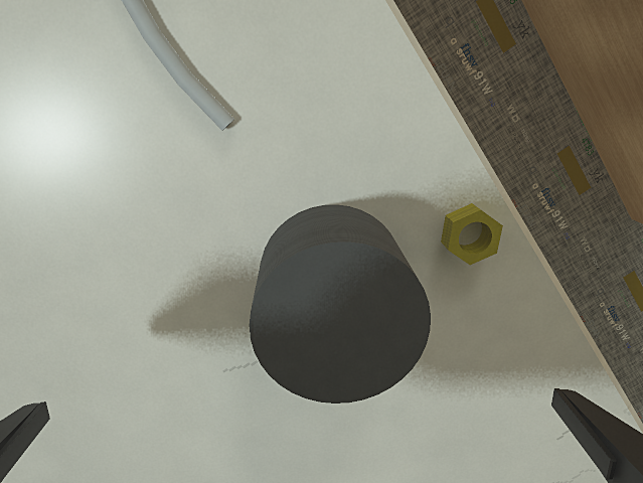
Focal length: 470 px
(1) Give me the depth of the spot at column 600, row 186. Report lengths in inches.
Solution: 31.7 in
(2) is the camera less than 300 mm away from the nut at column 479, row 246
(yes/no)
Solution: yes
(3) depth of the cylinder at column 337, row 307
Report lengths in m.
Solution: 0.099 m
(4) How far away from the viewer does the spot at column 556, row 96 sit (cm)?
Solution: 75.4 cm
